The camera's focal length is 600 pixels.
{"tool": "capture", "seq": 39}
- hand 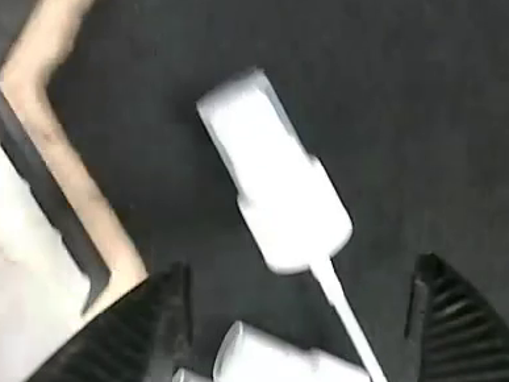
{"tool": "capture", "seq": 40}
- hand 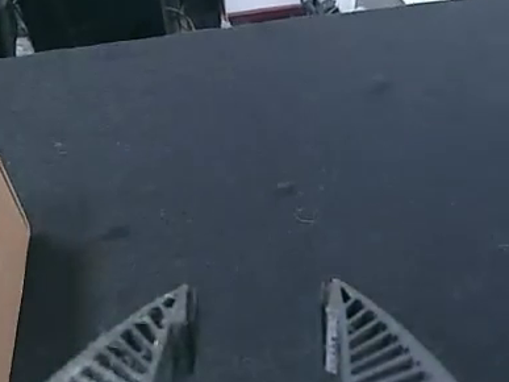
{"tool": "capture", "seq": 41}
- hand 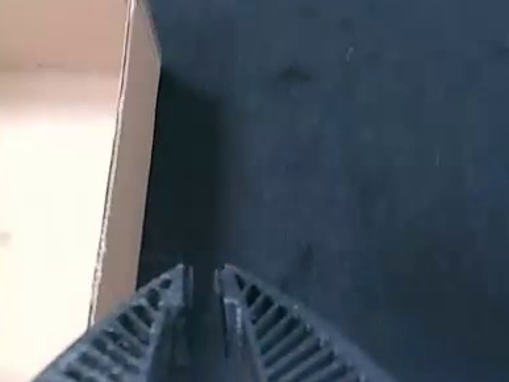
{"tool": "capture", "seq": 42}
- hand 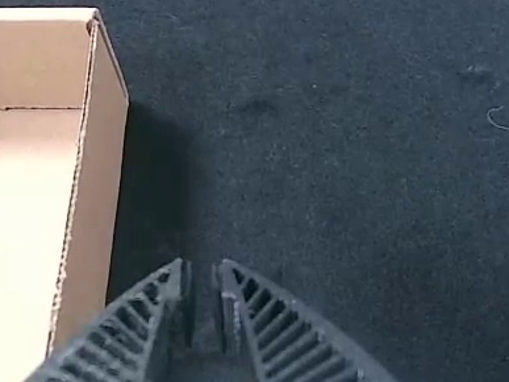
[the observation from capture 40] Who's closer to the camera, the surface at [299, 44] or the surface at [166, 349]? The surface at [166, 349], I think.
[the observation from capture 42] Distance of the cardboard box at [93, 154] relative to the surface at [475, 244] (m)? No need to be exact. roughly 0.14 meters
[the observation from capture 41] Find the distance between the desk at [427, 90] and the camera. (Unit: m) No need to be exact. I'd say 0.23 meters.
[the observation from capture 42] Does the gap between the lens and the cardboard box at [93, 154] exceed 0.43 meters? Nope
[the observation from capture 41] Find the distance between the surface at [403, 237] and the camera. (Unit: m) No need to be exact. That's 0.21 meters.
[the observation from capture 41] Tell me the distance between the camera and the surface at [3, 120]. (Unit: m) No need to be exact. Roughly 0.24 meters.
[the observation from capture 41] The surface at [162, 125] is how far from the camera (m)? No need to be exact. 0.23 meters or so.
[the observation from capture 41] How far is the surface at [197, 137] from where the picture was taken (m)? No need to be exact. That's 0.23 meters.
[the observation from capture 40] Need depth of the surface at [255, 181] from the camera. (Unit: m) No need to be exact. It's roughly 0.39 meters from the lens.
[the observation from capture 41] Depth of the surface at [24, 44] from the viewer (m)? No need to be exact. Its depth is about 0.23 meters.
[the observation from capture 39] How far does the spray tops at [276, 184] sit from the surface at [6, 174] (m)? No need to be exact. roughly 0.07 meters
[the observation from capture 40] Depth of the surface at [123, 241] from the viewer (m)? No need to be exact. The surface at [123, 241] sits about 0.36 meters away.
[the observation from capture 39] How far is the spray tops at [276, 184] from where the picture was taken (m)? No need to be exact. The spray tops at [276, 184] sit about 0.14 meters away.
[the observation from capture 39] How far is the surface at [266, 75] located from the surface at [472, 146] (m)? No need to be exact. Somewhere around 0.06 meters.
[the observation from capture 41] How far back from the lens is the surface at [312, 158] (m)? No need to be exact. The depth is 0.23 meters.
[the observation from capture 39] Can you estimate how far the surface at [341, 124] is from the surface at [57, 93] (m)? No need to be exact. 0.07 meters
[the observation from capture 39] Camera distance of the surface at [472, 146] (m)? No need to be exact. It's about 0.15 meters away.
